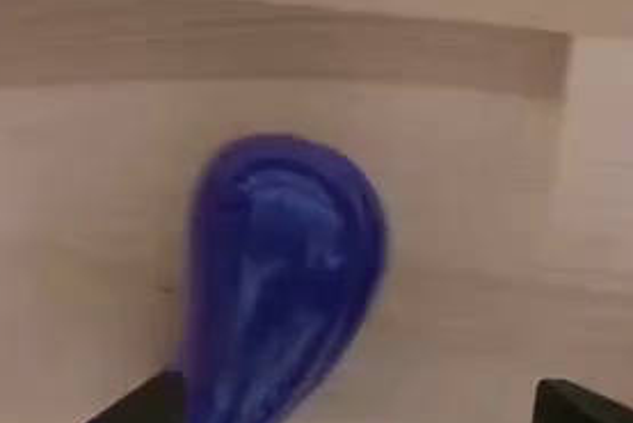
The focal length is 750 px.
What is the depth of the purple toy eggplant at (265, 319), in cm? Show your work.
True size ≈ 2.9 cm
Edge pixels: (188, 314), (357, 326)
Size in the image = √((357 − 188)² + (326 − 314)²) = 169 px
Distance from the camera = focal length × true size ÷ size in the image = 750 × 2.9 ÷ 169 = 12.9 cm
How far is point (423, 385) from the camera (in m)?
0.158
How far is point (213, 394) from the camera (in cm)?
12.8
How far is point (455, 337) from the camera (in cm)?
15.6
